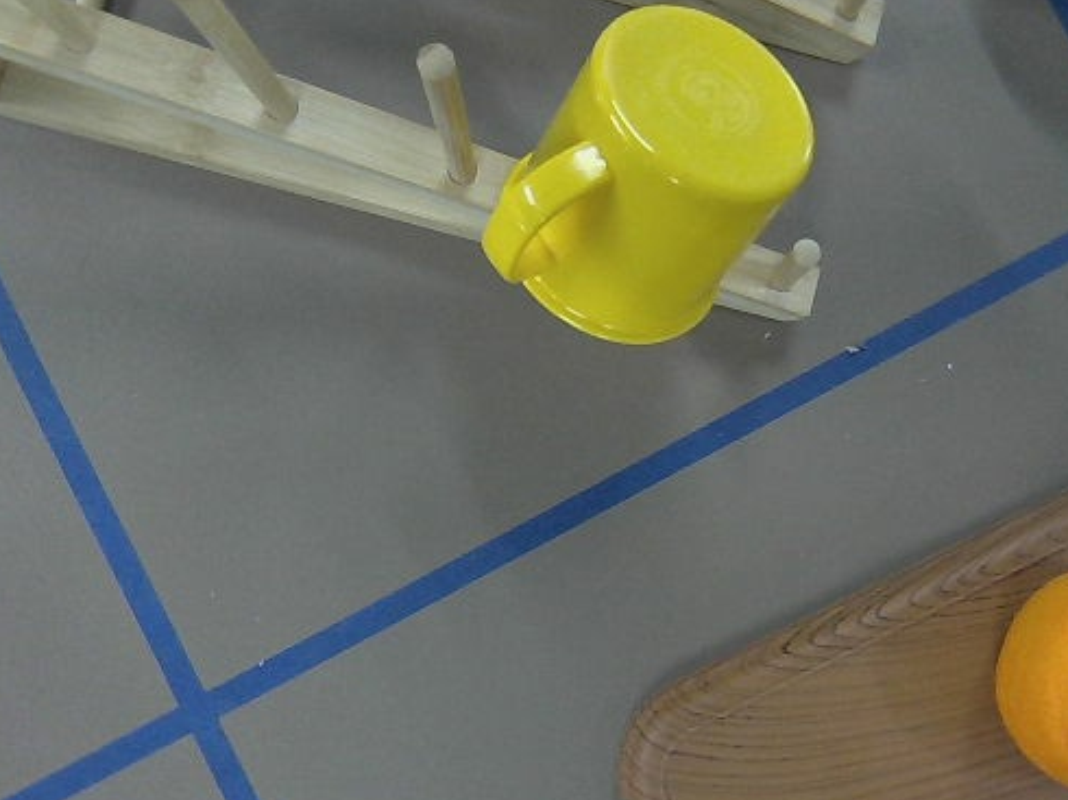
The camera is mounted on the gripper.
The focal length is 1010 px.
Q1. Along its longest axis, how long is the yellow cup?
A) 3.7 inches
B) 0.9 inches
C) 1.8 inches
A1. A) 3.7 inches

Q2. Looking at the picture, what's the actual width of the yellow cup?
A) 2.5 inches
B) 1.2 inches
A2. A) 2.5 inches

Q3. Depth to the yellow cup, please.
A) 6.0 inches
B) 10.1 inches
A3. B) 10.1 inches

